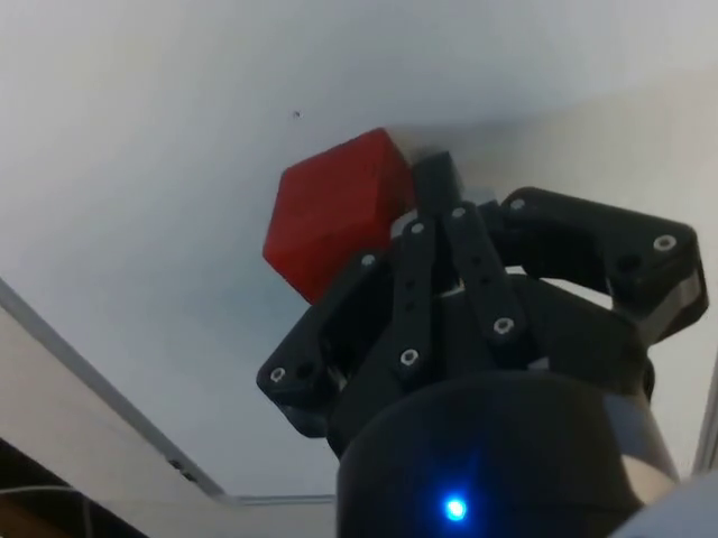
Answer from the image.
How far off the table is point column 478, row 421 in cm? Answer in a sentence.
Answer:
It's 15.4 cm up.
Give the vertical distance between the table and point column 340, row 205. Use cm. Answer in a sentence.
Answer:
It's 4.6 cm up.
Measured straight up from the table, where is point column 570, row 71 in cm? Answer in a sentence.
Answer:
Its height is 0.0 cm.
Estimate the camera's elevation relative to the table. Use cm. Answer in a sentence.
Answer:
It's 20.8 cm up.
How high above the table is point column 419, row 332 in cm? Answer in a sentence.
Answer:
Its height is 12.6 cm.
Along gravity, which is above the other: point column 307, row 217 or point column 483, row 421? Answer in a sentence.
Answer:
Point column 483, row 421 is higher.
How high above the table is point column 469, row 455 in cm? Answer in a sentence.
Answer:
Its height is 16.1 cm.
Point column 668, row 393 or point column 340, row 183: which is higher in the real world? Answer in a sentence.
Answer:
It's point column 340, row 183.
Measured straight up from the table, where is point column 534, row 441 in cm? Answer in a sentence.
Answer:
It's 15.8 cm up.
